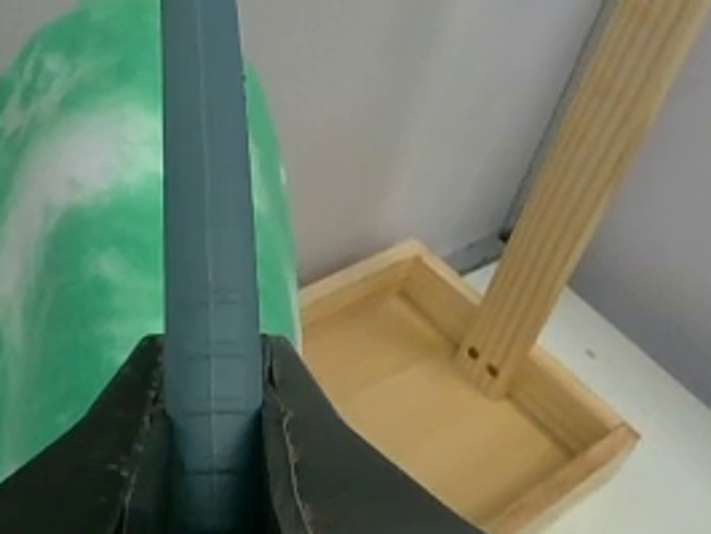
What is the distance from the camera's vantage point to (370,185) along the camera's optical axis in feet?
2.691

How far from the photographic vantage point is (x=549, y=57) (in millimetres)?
879

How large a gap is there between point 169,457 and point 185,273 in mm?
21

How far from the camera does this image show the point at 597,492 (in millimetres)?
810

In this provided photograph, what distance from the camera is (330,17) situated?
2.139 ft

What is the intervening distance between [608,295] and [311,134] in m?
0.392

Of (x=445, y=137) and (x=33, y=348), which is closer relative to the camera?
(x=33, y=348)

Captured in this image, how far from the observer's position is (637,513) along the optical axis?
31.67 inches

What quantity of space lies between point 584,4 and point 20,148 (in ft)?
2.315

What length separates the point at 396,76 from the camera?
74.5 cm

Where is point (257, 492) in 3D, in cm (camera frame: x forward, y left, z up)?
(10.7, 1.0, -2.3)

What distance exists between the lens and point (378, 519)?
0.089 m

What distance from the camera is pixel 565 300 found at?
96.3 cm

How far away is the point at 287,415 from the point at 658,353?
90.1 centimetres

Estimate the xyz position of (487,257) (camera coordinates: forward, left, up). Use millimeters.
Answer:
(996, -119, 9)

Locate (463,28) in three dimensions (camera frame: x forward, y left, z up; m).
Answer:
(0.763, -0.076, 0.172)

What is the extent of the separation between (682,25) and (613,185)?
12.0cm

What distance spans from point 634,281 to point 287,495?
35.80 inches

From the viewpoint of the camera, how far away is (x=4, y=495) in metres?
0.088
